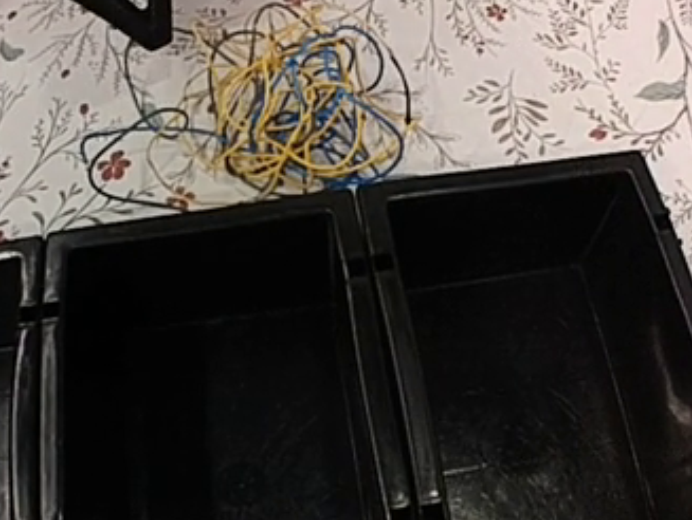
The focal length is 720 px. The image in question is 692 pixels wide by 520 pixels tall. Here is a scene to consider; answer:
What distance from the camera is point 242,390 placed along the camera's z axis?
309 mm

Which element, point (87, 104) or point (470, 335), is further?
point (87, 104)

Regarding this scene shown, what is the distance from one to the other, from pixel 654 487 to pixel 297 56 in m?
0.299

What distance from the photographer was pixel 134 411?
30.4 cm

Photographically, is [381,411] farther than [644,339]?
No

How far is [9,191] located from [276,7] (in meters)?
0.199

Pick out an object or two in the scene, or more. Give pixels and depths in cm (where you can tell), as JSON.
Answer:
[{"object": "cables", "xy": [280, 104]}, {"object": "tray", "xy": [365, 284], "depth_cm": 25.0}]

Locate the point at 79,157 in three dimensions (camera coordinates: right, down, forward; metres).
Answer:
(-0.147, -0.057, 0.378)

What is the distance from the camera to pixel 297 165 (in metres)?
0.371

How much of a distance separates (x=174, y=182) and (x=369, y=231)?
150mm

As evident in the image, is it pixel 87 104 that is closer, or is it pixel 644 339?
pixel 644 339

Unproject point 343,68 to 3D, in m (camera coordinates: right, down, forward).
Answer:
(0.000, -0.110, 0.406)

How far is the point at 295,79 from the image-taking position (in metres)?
0.402

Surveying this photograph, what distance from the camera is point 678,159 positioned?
37.4 centimetres

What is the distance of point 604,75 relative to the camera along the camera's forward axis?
0.404m

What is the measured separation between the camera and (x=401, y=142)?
1.242 feet

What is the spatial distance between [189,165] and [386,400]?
0.198 meters

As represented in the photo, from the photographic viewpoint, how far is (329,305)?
1.075ft
